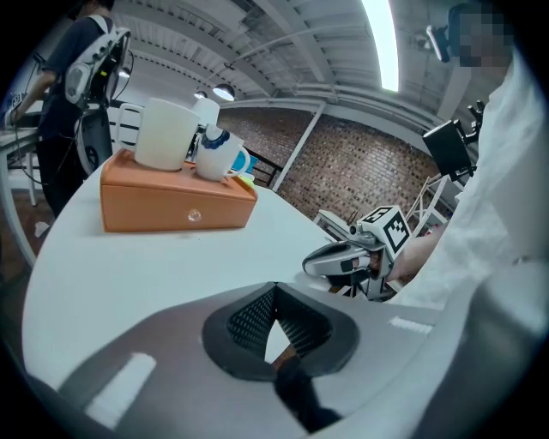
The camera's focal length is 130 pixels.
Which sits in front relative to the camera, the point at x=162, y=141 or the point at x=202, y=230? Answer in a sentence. The point at x=162, y=141 sits closer.
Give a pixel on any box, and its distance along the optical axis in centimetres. x=171, y=206, 14.2 cm
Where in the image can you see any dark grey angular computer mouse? I can't see the dark grey angular computer mouse here.
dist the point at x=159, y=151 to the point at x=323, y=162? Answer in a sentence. It comes to 228.4 cm.
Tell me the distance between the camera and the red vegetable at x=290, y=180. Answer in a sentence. I'd need a view that shows the red vegetable, and this one doesn't.
